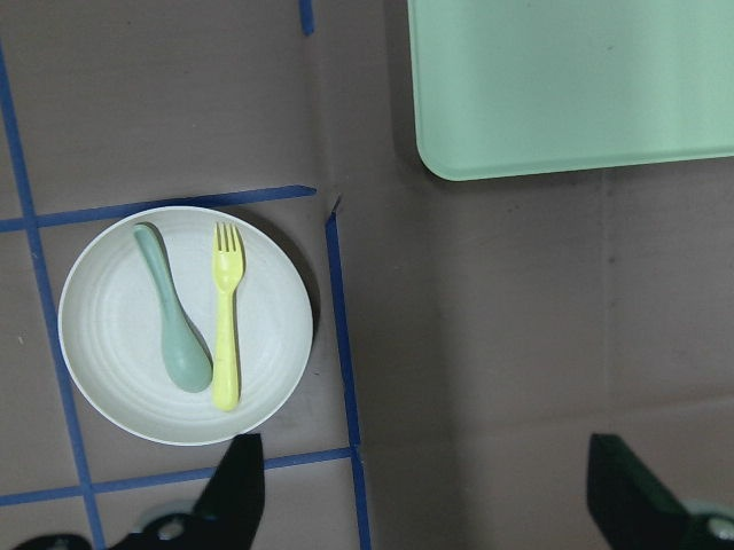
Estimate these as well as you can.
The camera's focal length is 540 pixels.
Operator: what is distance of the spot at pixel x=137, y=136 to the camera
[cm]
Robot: 44.2 cm
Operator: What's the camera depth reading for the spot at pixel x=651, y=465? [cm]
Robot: 53.7 cm
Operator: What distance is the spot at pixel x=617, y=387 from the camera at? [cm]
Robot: 51.7 cm
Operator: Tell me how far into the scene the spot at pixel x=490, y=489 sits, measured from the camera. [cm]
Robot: 52.9 cm
